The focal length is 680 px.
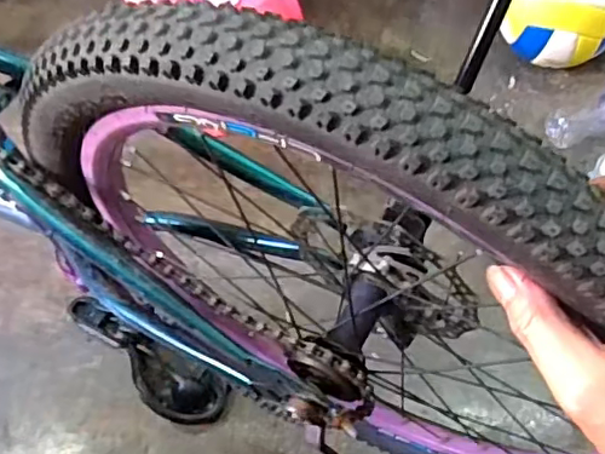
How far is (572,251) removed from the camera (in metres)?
0.249

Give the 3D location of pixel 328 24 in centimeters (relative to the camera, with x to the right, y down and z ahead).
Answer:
(5.9, -37.8, 131.9)

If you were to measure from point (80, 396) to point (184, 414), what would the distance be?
14.9 cm

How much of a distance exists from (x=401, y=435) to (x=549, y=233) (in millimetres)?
419

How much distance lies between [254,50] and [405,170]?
0.253ft

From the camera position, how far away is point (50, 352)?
0.953 meters

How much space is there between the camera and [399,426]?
2.032 feet

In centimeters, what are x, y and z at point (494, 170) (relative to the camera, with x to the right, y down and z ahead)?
(7.3, -2.1, 24.9)

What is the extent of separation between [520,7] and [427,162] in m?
0.907

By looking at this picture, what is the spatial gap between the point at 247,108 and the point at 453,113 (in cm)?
8.4

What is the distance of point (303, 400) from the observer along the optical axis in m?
0.445

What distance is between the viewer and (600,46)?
107.1 cm

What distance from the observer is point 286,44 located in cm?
27.5

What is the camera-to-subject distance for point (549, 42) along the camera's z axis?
3.437 feet

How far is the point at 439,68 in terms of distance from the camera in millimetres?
1193

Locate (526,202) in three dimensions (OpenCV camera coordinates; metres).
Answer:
(0.085, -0.009, 0.248)

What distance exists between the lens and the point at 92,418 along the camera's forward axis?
89.1 cm

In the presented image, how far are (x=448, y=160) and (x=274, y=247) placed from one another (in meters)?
0.338
